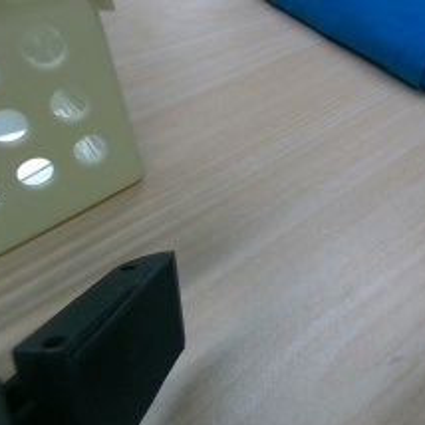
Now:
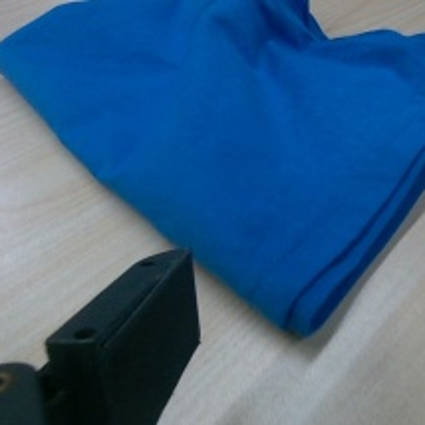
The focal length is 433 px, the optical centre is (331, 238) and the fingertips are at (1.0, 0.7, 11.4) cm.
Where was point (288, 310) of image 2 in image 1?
out of view
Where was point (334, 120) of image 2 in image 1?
out of view
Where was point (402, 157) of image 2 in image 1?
out of view
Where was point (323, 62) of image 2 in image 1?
out of view
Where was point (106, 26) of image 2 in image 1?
out of view
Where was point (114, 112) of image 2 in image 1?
out of view
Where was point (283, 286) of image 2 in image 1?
[424, 48]
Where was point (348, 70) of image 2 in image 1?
out of view
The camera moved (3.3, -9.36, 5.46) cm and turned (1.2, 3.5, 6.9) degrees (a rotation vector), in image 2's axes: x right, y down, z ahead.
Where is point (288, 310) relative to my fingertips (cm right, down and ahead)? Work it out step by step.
In image 1: out of view, so can't triangulate
Estimated depth ≈ 12.6 cm
Right of the camera = (x − centre x) × depth / focal length = (288 − 331) × 12.6 / 433 = -1.3 cm
Down from the camera = (y − centre y) × depth / focal length = (310 − 238) × 12.6 / 433 = 2.1 cm
From the fingertips = (right, down, depth) − fingertips = (-1.3, 2.1, 12.6) − (1.0, 0.7, 11.4) = (-2.3, 1.4, 1.2) cm
Between the fingers? maybe
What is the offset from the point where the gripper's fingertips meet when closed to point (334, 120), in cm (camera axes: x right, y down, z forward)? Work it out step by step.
In image 1: out of view, so can't triangulate
Estimated depth ≈ 17.7 cm
Right of the camera = (x − centre x) × depth / focal length = (334 − 331) × 17.7 / 433 = 0.1 cm
Down from the camera = (y − centre y) × depth / focal length = (120 − 238) × 17.7 / 433 = -4.8 cm
From the fingertips = (right, down, depth) − fingertips = (0.1, -4.8, 17.7) − (1.0, 0.7, 11.4) = (-0.9, -5.5, 6.3) cm
Between the fingers? no
